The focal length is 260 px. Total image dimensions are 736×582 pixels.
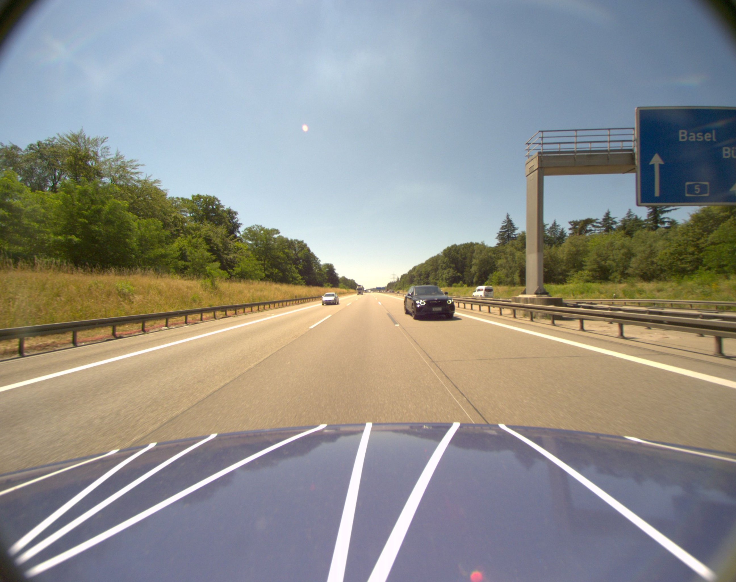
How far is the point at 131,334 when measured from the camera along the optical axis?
35.9 ft

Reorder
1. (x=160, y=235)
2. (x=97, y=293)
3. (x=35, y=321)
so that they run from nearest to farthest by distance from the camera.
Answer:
(x=35, y=321) → (x=97, y=293) → (x=160, y=235)

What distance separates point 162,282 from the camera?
1859 cm

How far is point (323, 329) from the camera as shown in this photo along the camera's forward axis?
37.2 ft

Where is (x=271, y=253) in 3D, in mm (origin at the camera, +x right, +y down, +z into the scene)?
(-22425, -9135, 58811)

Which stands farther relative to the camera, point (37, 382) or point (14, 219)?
point (14, 219)

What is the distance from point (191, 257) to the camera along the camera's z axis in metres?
33.5

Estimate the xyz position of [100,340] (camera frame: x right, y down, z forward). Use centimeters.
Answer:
(-1015, 175, 975)

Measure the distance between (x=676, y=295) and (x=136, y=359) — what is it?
127 feet

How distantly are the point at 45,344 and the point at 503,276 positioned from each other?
3368 inches

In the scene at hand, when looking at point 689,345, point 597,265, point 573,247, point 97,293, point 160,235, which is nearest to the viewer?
point 689,345

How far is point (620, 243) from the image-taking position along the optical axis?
172ft

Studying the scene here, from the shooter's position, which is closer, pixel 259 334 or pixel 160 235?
pixel 259 334

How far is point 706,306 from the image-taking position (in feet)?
67.3

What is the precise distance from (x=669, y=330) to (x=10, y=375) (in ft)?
49.3

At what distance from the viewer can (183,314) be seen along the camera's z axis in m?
13.8

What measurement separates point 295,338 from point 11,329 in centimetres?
878

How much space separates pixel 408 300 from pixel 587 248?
72253 millimetres

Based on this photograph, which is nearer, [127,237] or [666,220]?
[127,237]

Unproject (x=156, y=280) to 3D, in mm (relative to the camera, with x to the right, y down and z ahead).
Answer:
(-14398, -938, 17480)

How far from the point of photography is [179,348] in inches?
333

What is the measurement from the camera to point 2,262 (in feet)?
51.7

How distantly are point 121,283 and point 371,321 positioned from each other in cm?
1472
